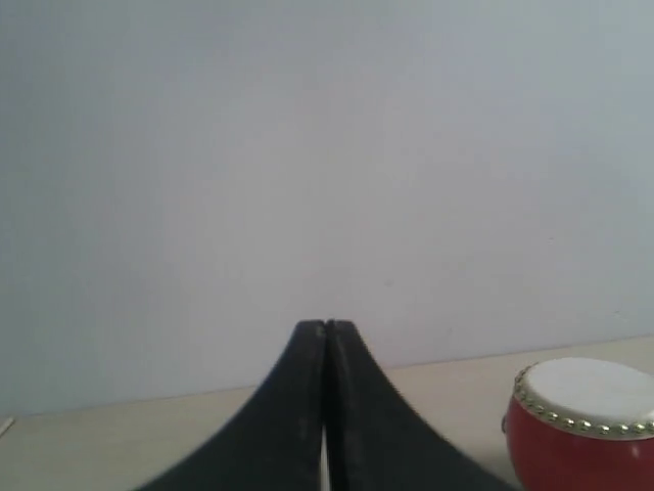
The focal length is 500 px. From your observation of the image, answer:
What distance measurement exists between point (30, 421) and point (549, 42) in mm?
821

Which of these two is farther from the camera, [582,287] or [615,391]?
[582,287]

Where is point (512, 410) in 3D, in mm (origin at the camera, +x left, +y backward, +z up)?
(-152, -411, -152)

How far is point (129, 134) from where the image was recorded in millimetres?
592

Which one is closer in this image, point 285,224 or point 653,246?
point 285,224

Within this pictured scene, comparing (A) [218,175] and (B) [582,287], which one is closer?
(A) [218,175]

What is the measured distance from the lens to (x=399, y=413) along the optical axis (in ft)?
0.257

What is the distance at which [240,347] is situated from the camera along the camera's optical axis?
671 mm

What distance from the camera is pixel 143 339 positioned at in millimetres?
652

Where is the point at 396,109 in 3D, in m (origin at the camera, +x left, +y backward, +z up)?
(-0.088, -0.619, 0.139)

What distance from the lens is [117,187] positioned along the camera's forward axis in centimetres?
60.5

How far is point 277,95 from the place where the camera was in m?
0.599

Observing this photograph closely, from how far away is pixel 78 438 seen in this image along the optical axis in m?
0.617

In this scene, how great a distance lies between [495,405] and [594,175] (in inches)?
13.21

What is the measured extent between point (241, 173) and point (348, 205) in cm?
14.1

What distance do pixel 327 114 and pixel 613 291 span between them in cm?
48.6

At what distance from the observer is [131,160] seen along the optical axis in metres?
0.599

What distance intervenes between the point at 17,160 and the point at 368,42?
1.403 ft

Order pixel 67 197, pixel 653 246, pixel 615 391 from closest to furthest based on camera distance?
pixel 615 391 → pixel 67 197 → pixel 653 246

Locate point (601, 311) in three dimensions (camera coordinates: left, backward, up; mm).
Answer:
(-399, -734, -128)

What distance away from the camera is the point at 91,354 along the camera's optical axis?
64.9cm

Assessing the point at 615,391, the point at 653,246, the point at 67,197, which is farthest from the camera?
the point at 653,246

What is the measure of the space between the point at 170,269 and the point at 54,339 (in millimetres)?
168
